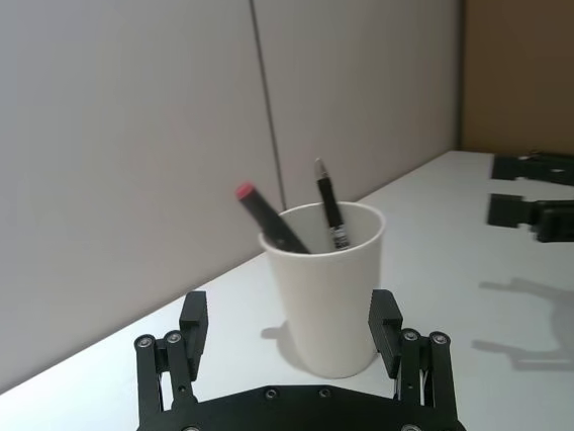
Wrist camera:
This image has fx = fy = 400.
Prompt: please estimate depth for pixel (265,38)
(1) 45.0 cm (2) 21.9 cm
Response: (1)

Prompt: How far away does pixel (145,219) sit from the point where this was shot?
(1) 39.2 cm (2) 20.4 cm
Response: (1)

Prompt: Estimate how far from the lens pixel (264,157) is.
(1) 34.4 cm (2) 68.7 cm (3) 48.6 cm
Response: (3)

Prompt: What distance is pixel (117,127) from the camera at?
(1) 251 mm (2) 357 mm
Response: (2)

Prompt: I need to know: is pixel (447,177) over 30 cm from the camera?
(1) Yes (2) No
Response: (1)

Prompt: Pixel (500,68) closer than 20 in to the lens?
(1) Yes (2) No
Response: (2)

